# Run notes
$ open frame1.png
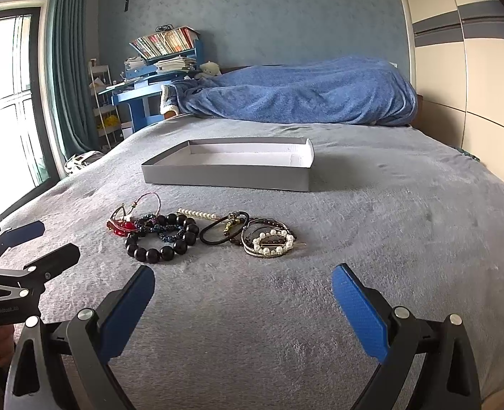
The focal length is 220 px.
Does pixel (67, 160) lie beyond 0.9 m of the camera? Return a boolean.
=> true
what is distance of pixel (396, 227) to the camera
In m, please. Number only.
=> 0.222
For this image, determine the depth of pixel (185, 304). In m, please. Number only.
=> 0.152
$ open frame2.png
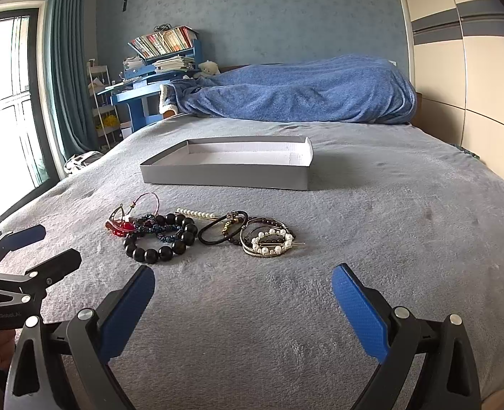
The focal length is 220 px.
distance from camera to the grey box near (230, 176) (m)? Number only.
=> 0.329
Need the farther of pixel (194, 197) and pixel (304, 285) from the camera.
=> pixel (194, 197)
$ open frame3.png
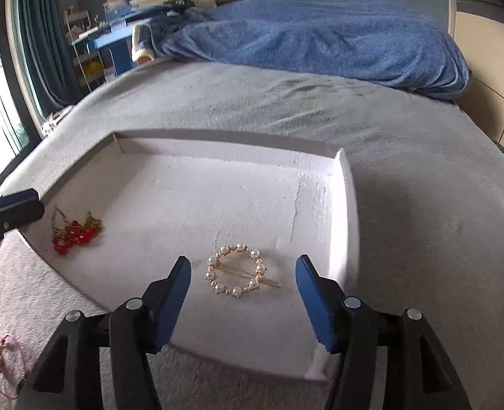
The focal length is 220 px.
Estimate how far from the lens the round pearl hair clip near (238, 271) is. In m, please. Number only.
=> 0.145
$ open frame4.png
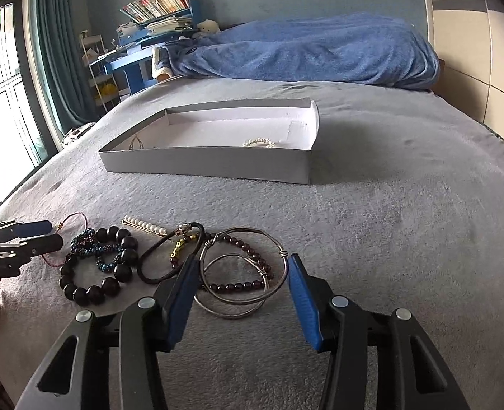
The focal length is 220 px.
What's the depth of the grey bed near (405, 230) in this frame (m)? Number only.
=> 0.153
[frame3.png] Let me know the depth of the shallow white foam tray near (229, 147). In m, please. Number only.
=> 0.228
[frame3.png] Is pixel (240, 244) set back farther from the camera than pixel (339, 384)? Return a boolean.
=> true
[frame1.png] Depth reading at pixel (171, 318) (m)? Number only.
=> 0.140
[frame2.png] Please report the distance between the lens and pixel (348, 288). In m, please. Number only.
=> 0.093
